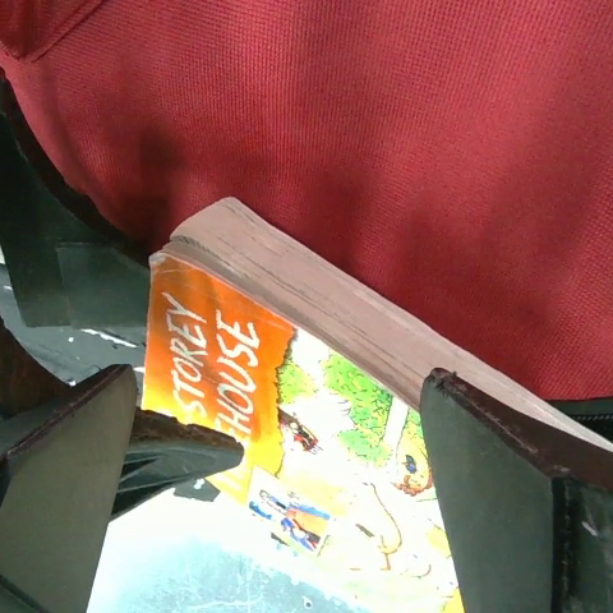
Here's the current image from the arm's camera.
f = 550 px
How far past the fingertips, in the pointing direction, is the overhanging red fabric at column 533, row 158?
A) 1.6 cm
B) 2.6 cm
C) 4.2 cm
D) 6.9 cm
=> C
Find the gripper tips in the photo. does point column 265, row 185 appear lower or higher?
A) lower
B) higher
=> B
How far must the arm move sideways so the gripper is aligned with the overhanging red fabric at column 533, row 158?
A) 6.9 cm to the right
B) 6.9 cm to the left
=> A
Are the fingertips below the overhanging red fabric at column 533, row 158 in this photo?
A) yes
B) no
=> A
